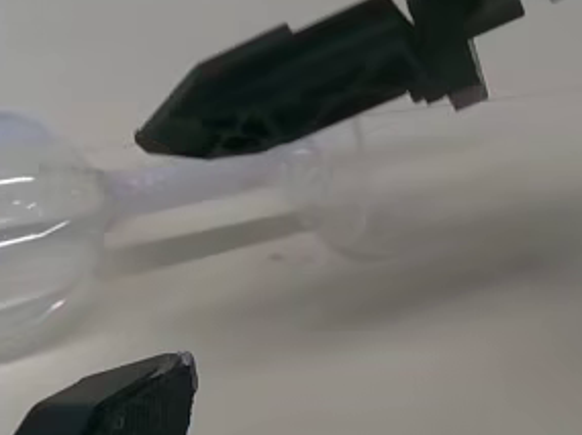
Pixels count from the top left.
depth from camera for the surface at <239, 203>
Looking through the camera, the surface at <239, 203> is about 34.9 centimeters away.
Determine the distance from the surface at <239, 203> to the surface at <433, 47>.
The direct distance between the surface at <239, 203> and the surface at <433, 47> works out to 14.3 centimeters.
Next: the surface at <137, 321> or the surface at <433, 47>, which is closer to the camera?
Comparing the surface at <137, 321> with the surface at <433, 47>, the nearer to the camera is the surface at <433, 47>.
